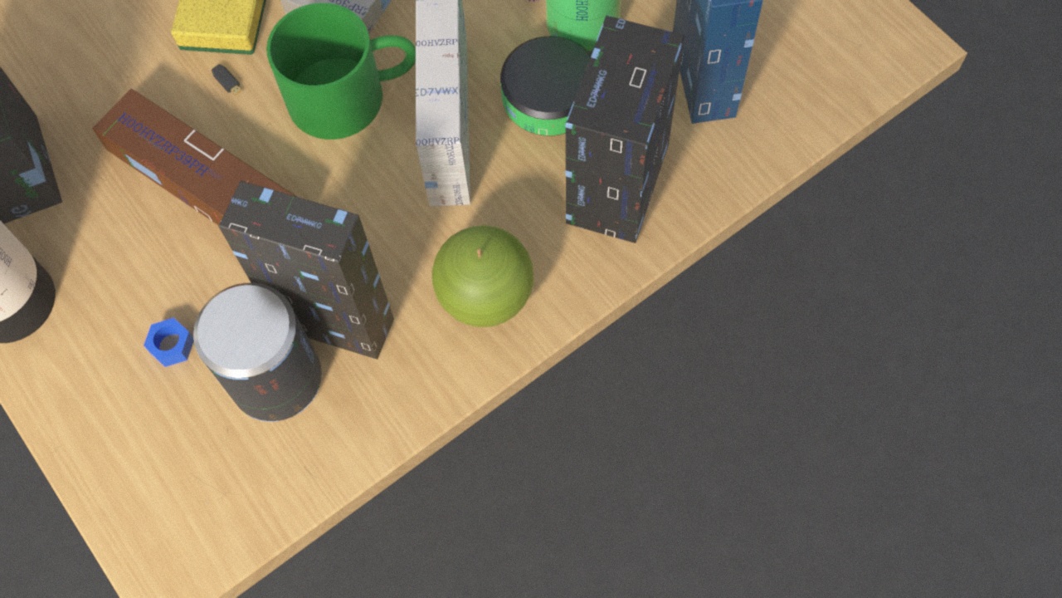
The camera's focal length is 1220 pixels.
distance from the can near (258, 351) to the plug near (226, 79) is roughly 328 millimeters
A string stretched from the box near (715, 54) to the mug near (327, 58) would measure 353 millimeters.
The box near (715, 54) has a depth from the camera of 972 millimeters.
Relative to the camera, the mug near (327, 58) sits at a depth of 1098 millimeters.
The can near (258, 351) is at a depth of 872 millimeters.
